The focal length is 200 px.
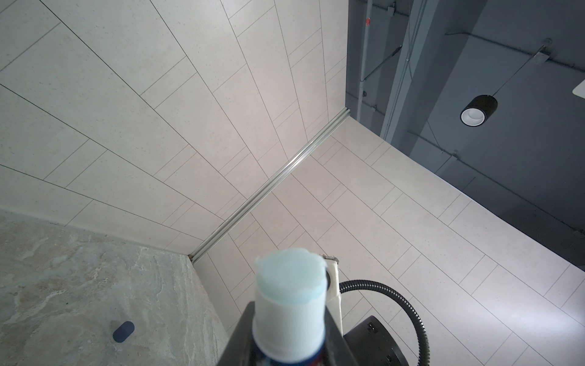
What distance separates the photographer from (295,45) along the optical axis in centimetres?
60.8

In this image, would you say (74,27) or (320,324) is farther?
(74,27)

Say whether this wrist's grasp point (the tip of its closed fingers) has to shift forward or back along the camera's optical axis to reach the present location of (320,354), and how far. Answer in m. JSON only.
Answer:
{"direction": "back", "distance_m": 0.025}

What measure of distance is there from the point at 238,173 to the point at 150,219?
32.0 cm

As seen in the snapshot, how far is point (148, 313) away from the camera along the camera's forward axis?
502 millimetres

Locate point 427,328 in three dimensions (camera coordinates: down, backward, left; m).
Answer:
(0.389, -0.637, -0.457)

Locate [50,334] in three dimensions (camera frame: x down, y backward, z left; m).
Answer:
(0.206, -0.322, 0.369)

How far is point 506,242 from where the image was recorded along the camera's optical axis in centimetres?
67.4

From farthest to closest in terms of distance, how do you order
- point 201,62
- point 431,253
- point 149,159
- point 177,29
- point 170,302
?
point 431,253 > point 170,302 > point 149,159 > point 201,62 > point 177,29

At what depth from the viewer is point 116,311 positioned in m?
0.440

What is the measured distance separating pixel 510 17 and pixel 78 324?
3.319 metres

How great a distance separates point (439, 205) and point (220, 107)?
2.724 ft

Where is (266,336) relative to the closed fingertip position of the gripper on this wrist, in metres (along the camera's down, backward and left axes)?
(-0.010, 0.031, 0.004)

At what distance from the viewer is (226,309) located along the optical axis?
0.799 m

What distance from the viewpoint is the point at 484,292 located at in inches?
25.15

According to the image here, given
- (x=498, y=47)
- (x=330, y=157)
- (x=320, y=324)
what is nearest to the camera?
(x=320, y=324)

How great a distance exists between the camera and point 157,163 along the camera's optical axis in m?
0.563

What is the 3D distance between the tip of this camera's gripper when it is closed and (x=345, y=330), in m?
0.725

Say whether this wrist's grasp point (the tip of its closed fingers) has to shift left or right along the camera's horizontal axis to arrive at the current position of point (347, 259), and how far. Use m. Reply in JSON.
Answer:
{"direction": "right", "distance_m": 0.244}

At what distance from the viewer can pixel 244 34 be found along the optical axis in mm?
503

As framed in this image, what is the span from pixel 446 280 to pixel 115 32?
1.045 m

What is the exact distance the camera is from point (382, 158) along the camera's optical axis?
0.879 metres

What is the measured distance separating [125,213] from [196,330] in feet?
1.240

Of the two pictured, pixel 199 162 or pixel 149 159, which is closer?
pixel 149 159

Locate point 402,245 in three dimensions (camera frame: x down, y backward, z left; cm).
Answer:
(17.2, -73.9, -43.8)

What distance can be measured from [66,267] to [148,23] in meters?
0.481
